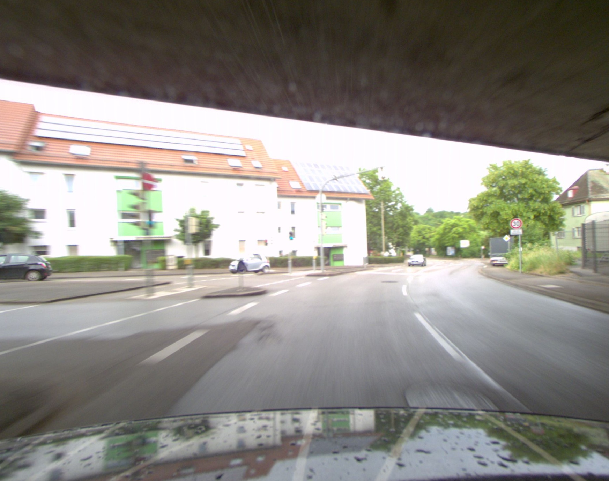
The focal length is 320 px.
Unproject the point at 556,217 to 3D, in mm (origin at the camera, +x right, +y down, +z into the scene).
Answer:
(31127, -2744, 38193)

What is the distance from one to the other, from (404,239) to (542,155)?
135ft

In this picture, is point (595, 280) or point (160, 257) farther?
point (160, 257)

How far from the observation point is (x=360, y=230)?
41.0 meters

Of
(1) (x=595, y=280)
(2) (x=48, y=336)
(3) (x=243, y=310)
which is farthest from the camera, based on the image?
(1) (x=595, y=280)

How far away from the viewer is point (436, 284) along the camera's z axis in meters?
14.3

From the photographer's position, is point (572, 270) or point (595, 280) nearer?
point (595, 280)

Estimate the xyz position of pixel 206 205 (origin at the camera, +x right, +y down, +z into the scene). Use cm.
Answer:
(-896, -312, 2947)

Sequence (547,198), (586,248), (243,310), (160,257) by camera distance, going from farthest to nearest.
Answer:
(547,198) → (160,257) → (586,248) → (243,310)

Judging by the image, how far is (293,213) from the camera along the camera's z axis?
3950cm

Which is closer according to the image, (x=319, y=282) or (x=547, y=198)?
(x=319, y=282)

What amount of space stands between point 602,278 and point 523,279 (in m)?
3.16

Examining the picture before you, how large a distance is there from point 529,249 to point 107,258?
110 feet

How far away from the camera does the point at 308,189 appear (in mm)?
37445

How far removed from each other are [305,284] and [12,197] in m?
21.7

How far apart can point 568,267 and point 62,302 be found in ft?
72.9

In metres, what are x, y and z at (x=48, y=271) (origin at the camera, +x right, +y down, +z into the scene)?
(-13.48, 1.64, 17.24)

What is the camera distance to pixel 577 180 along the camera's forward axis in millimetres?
43527

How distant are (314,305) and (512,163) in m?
45.5

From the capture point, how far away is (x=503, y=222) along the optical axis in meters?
39.8

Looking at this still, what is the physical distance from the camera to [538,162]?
3855cm

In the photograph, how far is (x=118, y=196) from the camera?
2380 cm

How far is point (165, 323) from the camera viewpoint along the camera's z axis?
7.07 m
